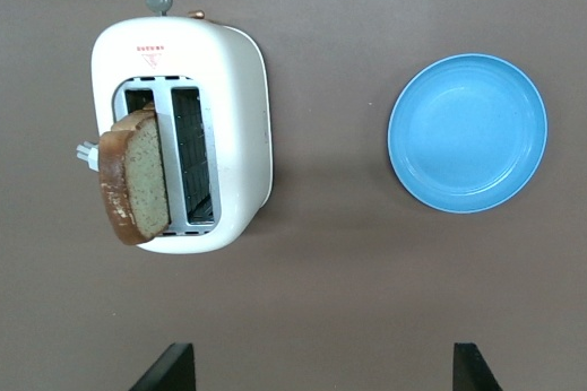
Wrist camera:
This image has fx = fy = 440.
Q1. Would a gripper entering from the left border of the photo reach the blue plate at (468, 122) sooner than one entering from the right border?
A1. No.

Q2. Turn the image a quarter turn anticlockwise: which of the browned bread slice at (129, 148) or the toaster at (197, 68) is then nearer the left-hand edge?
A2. The toaster.

